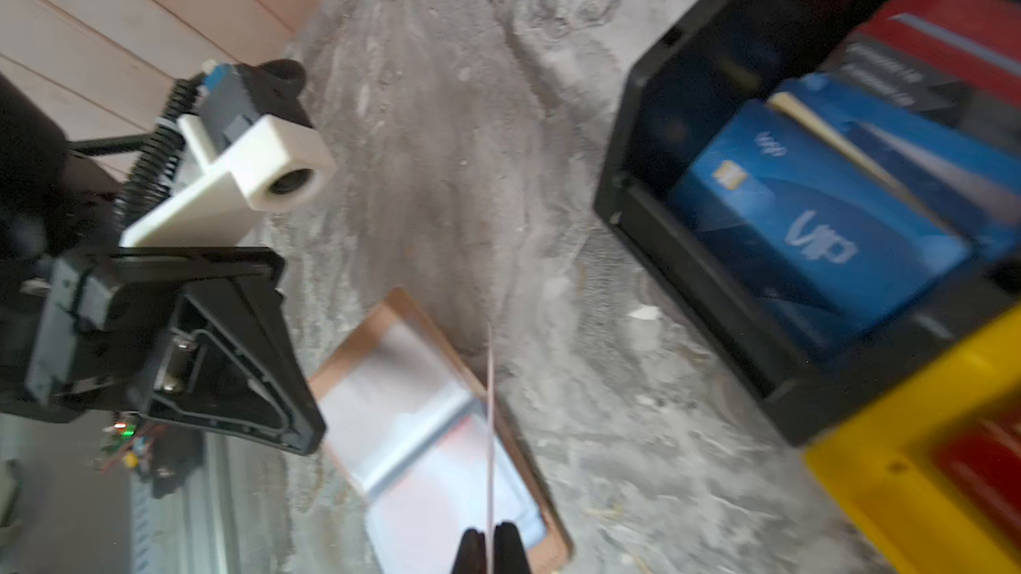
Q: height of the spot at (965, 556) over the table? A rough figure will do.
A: 0.04 meters
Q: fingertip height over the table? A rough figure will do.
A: 0.13 meters
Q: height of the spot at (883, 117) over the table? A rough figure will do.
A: 0.02 meters
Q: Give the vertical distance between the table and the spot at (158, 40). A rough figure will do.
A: 0.07 meters
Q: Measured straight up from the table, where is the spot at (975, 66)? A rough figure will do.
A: 0.02 meters
